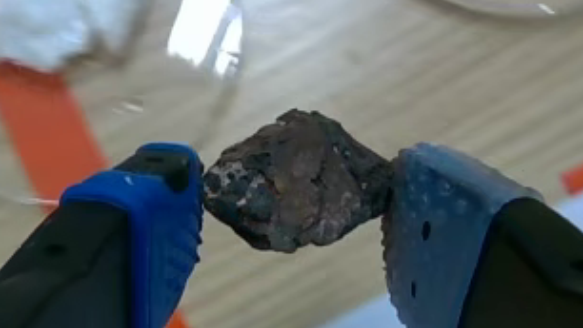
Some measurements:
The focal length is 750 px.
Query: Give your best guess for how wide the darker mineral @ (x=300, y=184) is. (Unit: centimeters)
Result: 2.7
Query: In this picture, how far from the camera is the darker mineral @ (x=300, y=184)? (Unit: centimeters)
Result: 14.4
